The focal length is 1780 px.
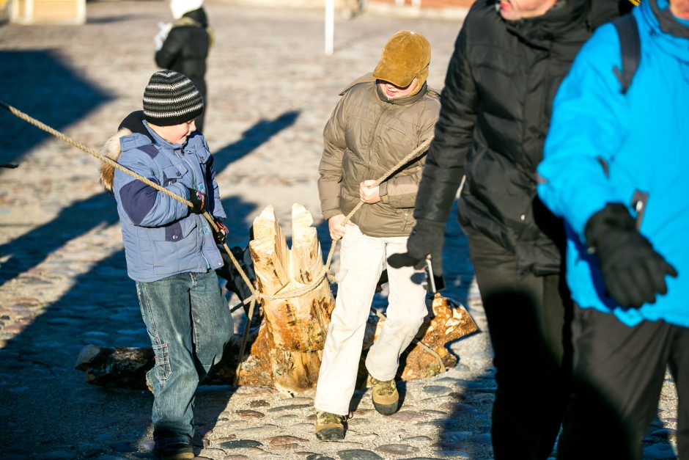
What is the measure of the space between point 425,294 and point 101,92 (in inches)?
1014

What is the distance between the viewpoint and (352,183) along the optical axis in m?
9.01

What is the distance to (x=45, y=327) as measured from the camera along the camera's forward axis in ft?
39.4

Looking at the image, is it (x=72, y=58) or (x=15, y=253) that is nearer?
(x=15, y=253)

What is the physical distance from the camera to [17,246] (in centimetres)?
1620

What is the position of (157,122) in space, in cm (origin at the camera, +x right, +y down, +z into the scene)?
(-87, -50, 826)

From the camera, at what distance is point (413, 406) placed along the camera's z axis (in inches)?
375

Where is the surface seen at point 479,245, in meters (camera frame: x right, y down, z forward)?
(0.49, 0.06, 6.47)

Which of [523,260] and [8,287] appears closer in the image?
[523,260]

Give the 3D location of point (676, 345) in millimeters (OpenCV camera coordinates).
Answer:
(997, 346, 5344)

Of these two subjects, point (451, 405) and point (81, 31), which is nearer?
point (451, 405)

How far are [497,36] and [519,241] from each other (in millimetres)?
708

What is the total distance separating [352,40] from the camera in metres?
50.5

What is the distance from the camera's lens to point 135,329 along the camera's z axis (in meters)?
11.9

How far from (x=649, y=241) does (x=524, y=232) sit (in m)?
1.07

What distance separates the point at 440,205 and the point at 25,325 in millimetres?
5994

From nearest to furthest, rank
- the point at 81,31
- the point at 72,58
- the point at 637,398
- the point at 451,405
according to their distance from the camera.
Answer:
the point at 637,398 < the point at 451,405 < the point at 72,58 < the point at 81,31

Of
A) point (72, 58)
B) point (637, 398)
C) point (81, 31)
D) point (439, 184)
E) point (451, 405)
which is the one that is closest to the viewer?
point (637, 398)

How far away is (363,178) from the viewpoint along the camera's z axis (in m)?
8.93

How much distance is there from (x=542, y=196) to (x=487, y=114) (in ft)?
3.38

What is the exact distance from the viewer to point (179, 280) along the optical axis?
834 centimetres

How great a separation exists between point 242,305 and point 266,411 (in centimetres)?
92

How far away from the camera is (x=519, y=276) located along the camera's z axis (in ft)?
20.6
